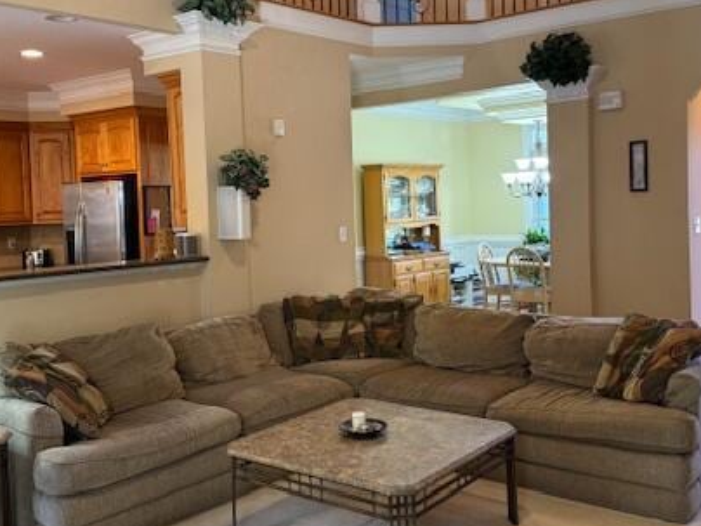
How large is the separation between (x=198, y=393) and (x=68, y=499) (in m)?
1.10

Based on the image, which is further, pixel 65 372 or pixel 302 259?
pixel 302 259

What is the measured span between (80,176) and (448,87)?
3.66 metres

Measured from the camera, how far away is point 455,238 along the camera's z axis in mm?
10628

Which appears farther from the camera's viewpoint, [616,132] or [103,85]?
[103,85]

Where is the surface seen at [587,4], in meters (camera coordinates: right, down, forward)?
(1.80, -1.96, 5.72)

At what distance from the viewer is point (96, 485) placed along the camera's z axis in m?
3.36

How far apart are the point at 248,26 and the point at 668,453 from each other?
374 centimetres

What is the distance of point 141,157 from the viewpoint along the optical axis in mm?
6851

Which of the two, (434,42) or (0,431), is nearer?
(0,431)

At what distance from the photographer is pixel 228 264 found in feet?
17.4

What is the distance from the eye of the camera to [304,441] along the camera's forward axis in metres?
3.41

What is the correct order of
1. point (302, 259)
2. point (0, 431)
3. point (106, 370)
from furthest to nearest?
point (302, 259) → point (106, 370) → point (0, 431)

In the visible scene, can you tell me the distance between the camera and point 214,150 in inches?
203

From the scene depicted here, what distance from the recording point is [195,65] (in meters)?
5.05

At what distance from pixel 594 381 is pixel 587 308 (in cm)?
189

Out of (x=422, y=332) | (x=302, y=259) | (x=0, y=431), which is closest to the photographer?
(x=0, y=431)

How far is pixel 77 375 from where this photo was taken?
3.74m

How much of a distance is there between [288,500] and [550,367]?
162 centimetres

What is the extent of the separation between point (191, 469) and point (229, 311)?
1.70 meters

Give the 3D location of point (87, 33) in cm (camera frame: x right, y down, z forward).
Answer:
(-173, -151, 498)

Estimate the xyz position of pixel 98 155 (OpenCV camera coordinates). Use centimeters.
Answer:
(-238, -102, 718)

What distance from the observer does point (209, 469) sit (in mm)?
3850
